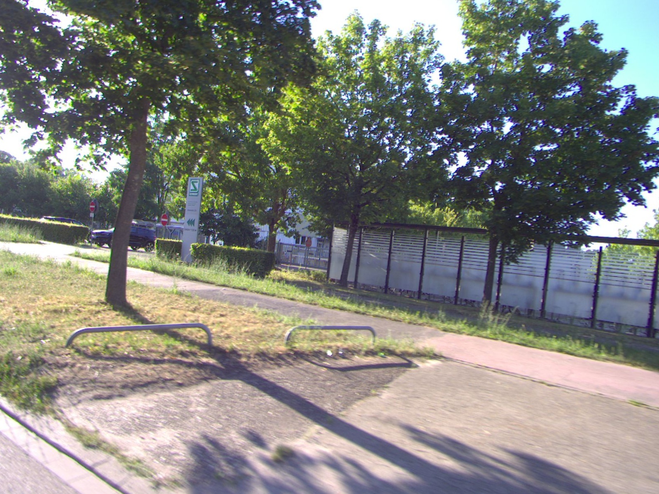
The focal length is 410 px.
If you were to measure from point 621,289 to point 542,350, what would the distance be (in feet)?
26.4

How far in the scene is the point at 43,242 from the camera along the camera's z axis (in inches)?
867

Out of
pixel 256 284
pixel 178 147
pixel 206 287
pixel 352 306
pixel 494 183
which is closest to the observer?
pixel 352 306

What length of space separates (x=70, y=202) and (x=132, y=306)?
56.8 m

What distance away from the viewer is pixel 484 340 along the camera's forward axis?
8153 mm

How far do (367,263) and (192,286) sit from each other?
8.83 m

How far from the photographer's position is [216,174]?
1934cm

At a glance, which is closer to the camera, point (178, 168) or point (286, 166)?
point (286, 166)

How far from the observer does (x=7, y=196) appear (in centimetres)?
6782

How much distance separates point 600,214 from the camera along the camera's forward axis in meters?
12.3

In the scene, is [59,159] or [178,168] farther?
[178,168]

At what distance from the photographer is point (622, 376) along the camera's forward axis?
6.44 m

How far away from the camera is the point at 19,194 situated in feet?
202

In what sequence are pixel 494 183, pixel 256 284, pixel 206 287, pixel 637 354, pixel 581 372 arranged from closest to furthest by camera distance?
pixel 581 372, pixel 637 354, pixel 206 287, pixel 494 183, pixel 256 284

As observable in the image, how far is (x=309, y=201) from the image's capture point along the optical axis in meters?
15.9

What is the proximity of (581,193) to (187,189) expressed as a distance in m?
17.5

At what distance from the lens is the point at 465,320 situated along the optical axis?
33.3 ft

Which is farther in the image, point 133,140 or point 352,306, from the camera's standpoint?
point 352,306

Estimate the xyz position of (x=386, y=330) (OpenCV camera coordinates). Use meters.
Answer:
(1.13, 1.61, 8.13)

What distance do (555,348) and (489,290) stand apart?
19.7ft

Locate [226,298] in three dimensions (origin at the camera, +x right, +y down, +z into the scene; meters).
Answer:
(-2.54, 1.22, 9.89)

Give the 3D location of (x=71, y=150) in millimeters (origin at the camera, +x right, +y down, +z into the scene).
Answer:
(-4508, -1618, 7012)

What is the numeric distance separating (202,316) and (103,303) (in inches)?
68.4
